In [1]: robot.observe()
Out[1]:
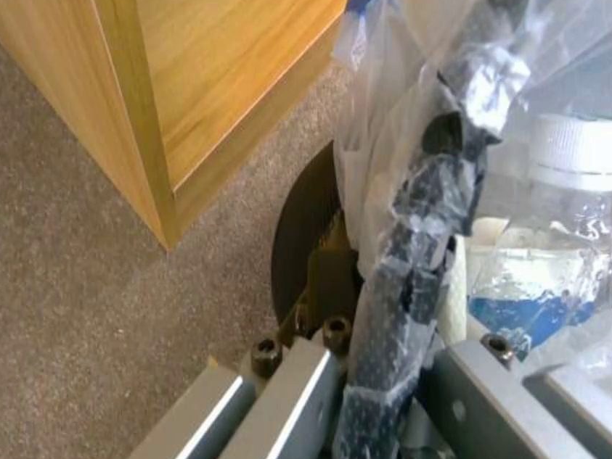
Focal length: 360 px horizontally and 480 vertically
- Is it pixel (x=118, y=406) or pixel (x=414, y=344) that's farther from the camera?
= pixel (x=118, y=406)
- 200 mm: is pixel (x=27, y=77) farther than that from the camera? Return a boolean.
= true
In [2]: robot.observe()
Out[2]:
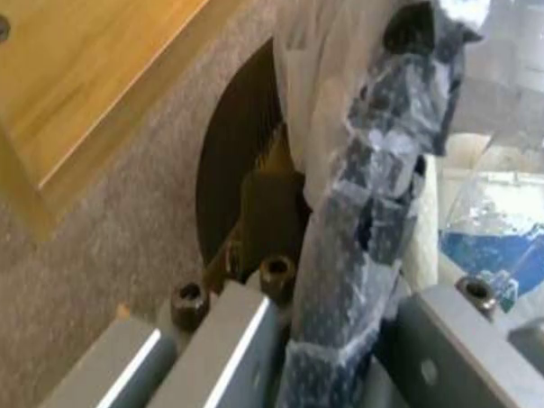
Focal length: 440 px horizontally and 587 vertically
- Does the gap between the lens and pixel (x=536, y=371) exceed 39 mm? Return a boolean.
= true
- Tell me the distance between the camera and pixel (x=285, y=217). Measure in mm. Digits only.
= 105
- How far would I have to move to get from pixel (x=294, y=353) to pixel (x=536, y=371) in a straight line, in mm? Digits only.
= 39
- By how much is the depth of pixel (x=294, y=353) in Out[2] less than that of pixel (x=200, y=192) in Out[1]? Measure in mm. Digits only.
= 260
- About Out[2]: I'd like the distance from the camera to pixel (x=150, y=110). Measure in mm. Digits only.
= 366
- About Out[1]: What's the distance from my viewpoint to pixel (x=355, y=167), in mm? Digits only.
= 117
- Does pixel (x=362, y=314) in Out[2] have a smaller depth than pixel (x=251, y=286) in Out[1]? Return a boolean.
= true
